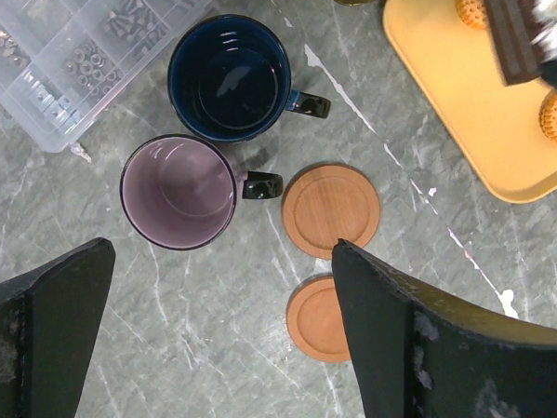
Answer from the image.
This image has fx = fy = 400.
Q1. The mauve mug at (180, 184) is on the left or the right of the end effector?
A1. left

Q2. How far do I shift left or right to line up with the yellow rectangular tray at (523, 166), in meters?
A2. right by 0.260

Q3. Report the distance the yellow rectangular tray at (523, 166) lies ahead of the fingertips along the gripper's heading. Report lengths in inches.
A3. 6.6

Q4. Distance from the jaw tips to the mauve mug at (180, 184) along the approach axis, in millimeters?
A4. 169

